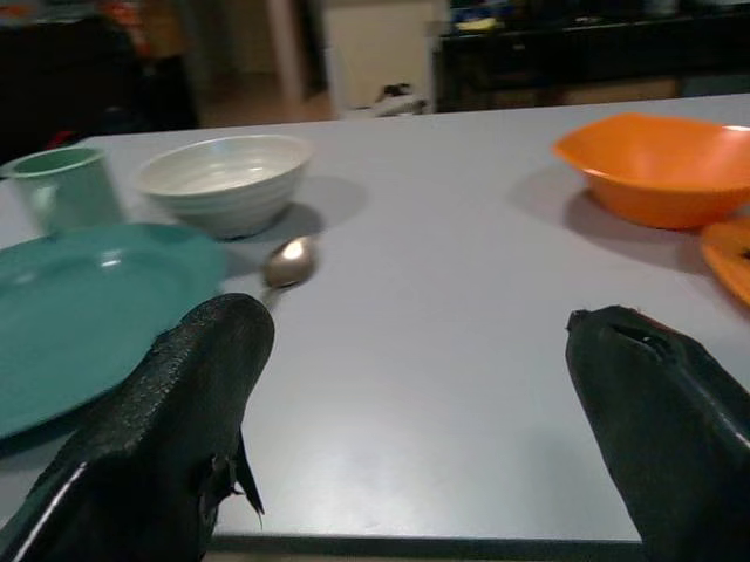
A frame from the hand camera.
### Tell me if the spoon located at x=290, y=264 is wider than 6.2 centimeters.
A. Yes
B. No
B

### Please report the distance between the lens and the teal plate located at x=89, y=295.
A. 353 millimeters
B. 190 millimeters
A

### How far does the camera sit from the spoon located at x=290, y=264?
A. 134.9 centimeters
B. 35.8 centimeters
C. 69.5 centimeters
B

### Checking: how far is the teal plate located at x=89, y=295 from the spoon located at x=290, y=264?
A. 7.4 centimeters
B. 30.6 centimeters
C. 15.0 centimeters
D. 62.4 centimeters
C

